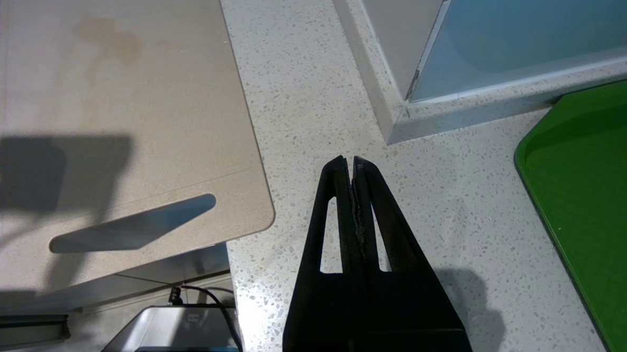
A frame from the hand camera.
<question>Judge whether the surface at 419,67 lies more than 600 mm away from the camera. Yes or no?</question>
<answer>no</answer>
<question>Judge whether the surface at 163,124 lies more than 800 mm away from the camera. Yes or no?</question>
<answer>no</answer>
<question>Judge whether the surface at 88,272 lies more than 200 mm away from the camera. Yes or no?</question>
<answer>yes</answer>
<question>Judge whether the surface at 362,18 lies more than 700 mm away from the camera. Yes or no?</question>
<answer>no</answer>
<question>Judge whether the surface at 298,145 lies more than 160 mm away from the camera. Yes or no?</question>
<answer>yes</answer>
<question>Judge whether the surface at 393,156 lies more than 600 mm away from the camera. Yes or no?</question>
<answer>no</answer>
